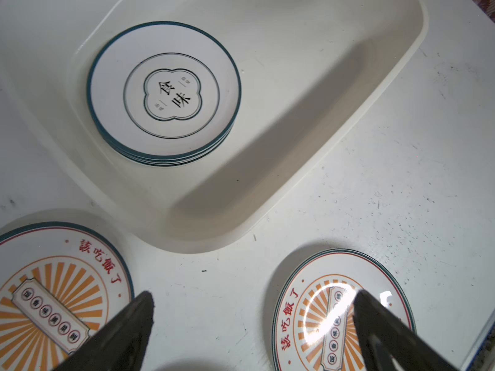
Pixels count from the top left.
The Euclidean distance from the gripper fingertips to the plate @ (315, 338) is 21.1 cm.
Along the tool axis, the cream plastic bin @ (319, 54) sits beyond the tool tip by 33.7 cm.
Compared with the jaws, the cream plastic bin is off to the right.
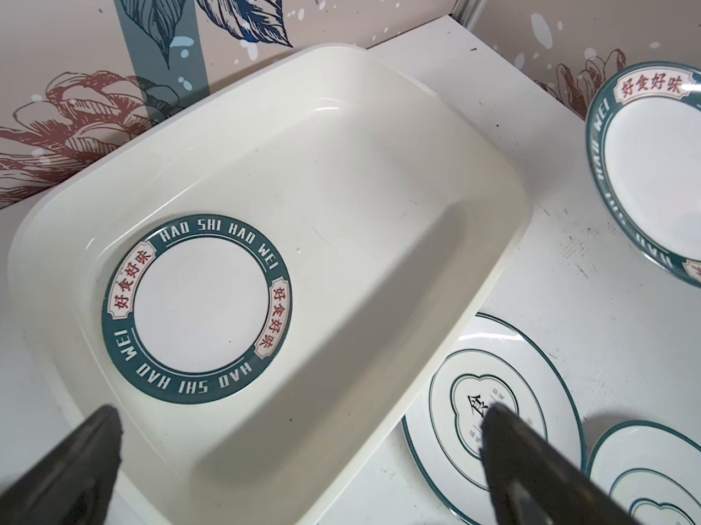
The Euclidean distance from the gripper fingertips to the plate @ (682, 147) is 39.3 cm.
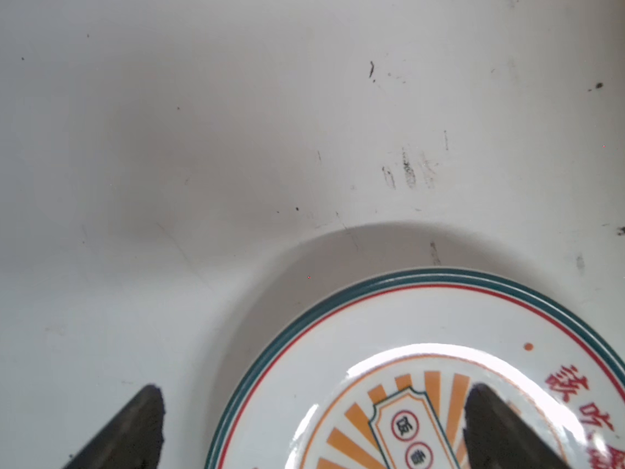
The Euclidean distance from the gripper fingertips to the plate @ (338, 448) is 7.5 cm.
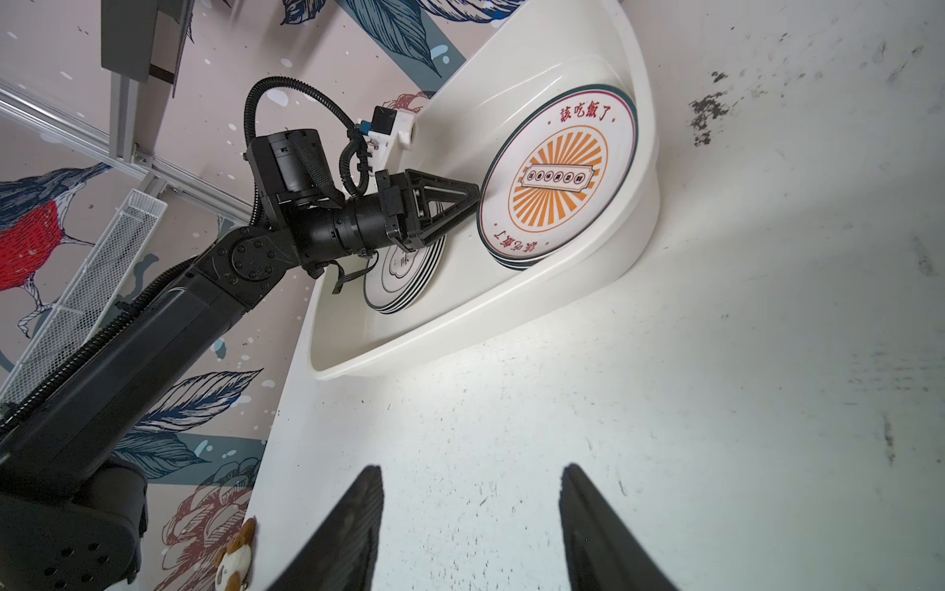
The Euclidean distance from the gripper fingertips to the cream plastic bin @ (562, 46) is 42.7 cm.
